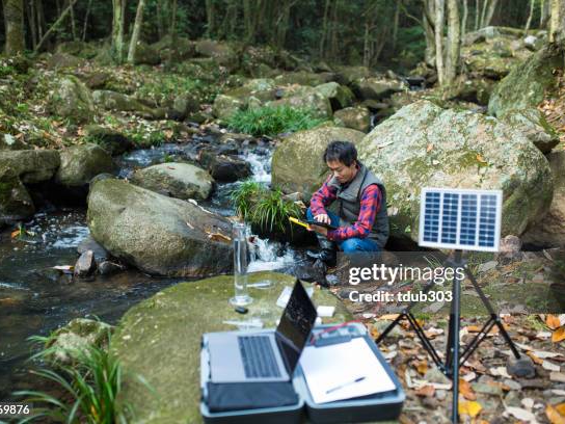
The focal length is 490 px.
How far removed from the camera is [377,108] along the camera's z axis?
1595cm

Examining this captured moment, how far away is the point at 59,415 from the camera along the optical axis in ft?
8.72

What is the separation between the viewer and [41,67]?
636 inches

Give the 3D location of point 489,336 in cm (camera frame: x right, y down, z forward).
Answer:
(152, 91, 362)

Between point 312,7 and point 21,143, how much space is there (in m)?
25.4

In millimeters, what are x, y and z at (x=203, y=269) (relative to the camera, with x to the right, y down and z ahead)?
(-947, 687, 5857)

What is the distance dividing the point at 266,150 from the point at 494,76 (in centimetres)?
1031

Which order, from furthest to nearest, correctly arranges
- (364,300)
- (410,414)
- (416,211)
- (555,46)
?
(555,46)
(416,211)
(364,300)
(410,414)

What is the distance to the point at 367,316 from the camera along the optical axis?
4.37 m

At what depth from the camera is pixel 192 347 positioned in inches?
111

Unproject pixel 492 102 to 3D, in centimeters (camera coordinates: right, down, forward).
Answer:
(470, -245, 1104)

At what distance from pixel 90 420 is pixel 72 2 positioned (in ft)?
63.5

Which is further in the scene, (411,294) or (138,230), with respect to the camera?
(138,230)

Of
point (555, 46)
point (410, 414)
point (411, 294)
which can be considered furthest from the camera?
point (555, 46)

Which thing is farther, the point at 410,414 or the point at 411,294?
the point at 411,294

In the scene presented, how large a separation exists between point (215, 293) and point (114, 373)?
105 centimetres

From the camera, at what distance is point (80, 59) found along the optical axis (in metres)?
17.6

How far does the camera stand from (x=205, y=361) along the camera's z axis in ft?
7.98

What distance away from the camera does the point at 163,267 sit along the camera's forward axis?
18.8ft

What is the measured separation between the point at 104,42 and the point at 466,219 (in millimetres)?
21828

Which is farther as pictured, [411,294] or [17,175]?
[17,175]

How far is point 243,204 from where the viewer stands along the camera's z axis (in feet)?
23.9

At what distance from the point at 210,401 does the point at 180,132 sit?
10855mm
